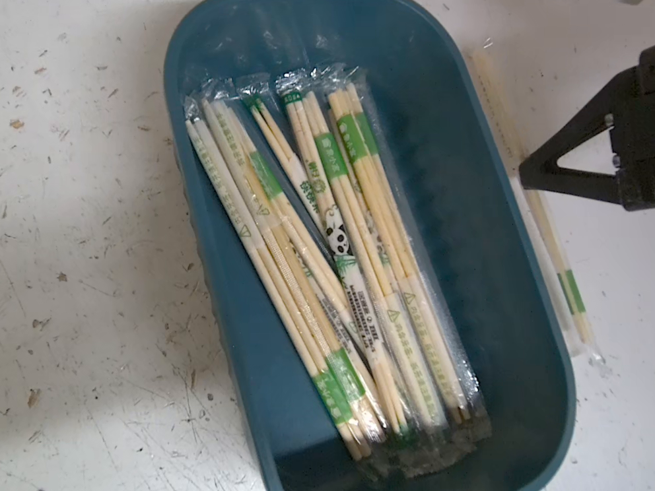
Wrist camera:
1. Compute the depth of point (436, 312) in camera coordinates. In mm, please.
284 mm.
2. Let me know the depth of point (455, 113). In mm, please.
267 mm.
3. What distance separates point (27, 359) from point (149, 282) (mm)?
67 mm.
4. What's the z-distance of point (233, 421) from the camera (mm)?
222 mm.
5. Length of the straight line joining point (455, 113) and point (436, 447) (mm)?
174 mm.
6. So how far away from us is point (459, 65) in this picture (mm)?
261 mm.
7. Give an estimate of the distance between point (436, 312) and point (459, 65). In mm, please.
131 mm.
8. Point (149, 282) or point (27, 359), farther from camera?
Point (149, 282).
